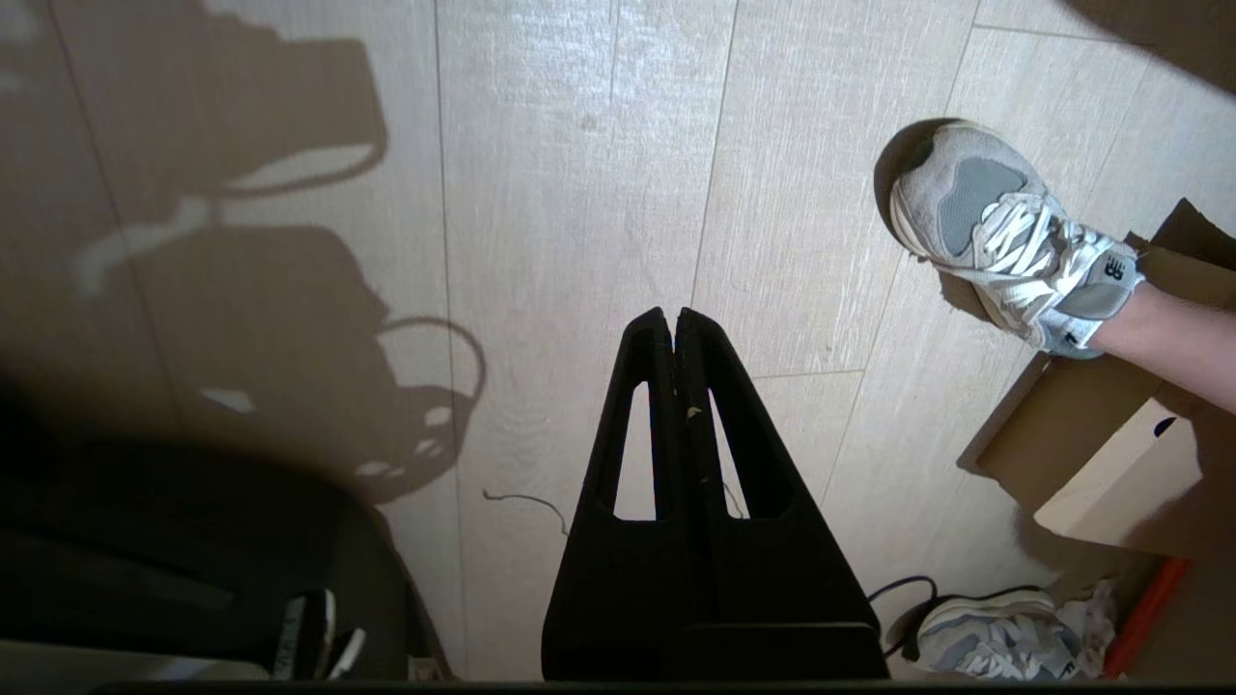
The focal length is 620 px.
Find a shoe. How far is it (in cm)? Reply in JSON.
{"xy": [980, 220], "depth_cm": 49.9}
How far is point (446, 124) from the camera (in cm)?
42.1
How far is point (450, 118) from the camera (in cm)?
42.0
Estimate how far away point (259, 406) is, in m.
0.481
